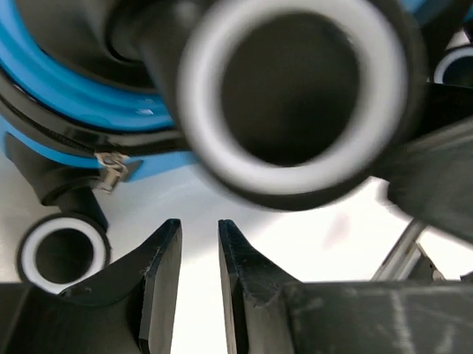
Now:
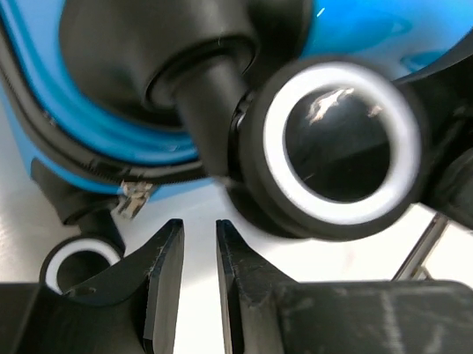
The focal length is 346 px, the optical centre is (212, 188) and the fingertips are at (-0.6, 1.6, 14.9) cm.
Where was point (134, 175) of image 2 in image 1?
[111, 145]
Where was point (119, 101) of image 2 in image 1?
[83, 57]
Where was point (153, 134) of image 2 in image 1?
[125, 96]
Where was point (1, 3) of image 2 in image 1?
out of view
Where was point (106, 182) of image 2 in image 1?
[83, 154]
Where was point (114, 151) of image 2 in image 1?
[89, 119]
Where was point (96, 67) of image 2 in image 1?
[56, 20]
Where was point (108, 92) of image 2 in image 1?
[70, 47]
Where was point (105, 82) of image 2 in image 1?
[65, 34]
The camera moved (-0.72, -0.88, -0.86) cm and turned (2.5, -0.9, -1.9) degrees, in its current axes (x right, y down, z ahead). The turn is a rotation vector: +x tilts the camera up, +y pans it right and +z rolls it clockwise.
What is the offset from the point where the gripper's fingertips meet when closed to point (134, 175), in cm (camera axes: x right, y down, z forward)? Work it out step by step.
In image 1: (111, 145)
Lens distortion: small
With the camera's turn undone = (111, 145) rotated by (-2.5, 0.9, 1.9) degrees = (119, 157)
Parallax in y = 157 - 175 = -18 px
Pixels from centre = 157 - 188 = -31 px
Depth = (focal length * move down - pixels from centre * move ahead) / parallax = (346 * (-0.88) - (-31) * (-0.86)) / (-18) = (-304.48 - 26.66) / (-18) = -331.14 / (-18) = 18.4 cm
Right of the camera = (x - centre x) * depth / focal length = (134 - 212) * 18.4 / 346 = -4.1 cm
Down from the camera = (y - centre y) * depth / focal length = (175 - 188) * 18.4 / 346 = -0.7 cm
Offset = (right, down, depth) - fingertips = (-4.1, -0.7, 18.4) - (-0.6, 1.6, 14.9) = (-3.5, -2.3, 3.5) cm
Between the fingers? no
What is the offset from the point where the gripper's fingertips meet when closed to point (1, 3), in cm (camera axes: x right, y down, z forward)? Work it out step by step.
In image 1: out of view, so can't triangulate
Depth by eye ≈ 14.2 cm
Right of the camera ≈ -8.8 cm
Down from the camera ≈ -7.7 cm
Offset = (right, down, depth) - fingertips = (-8.8, -7.7, 14.2) - (-0.6, 1.6, 14.9) = (-8.2, -9.3, -0.7) cm
Between the fingers? no
